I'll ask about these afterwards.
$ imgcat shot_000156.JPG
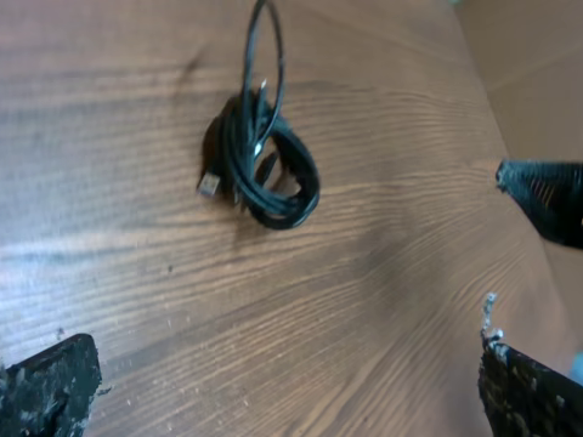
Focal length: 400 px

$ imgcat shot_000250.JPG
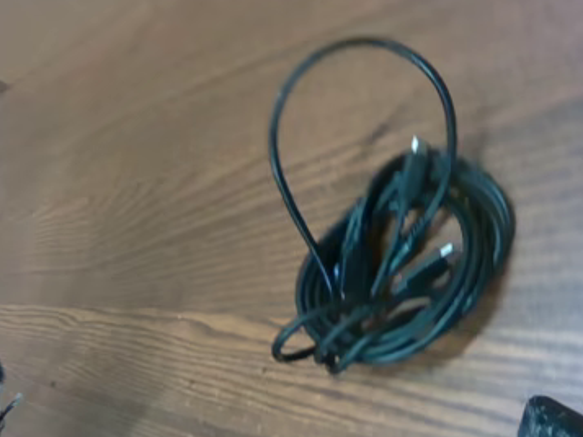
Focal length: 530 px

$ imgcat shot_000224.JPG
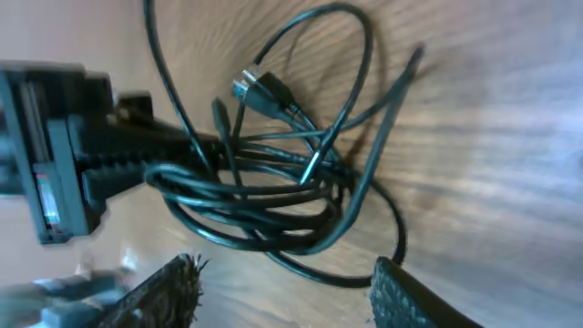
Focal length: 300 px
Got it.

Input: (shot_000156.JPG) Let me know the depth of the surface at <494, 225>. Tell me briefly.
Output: 67.8 cm from the camera.
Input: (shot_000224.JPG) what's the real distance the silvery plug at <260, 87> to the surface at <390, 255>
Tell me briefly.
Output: About 14.1 cm, straight-line.
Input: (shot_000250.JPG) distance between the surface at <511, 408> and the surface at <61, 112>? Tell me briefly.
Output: Close to 65.7 cm.
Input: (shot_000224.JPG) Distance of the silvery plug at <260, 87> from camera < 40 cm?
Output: yes
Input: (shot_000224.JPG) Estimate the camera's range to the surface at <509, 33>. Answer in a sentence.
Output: It's roughly 12.3 cm from the lens.
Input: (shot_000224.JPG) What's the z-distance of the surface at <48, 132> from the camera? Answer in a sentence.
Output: I'd say 15.4 cm.
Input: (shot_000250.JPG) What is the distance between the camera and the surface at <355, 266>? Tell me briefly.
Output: 27.8 cm.
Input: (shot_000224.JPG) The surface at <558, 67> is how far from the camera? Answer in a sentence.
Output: The surface at <558, 67> sits about 11.1 cm away.
